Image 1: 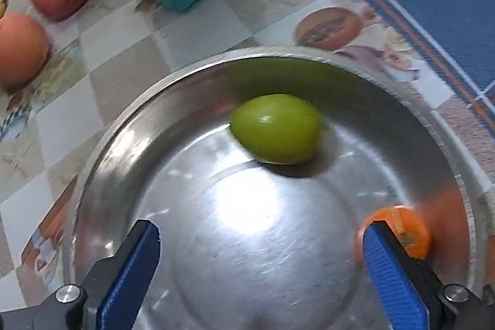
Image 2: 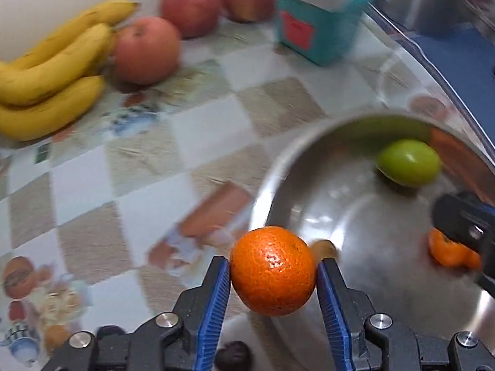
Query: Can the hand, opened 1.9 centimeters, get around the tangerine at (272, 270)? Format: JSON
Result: {"result": false}
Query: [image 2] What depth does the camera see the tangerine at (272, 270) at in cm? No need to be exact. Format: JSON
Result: {"result_cm": 11}
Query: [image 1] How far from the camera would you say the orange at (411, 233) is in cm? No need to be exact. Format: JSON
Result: {"result_cm": 15}
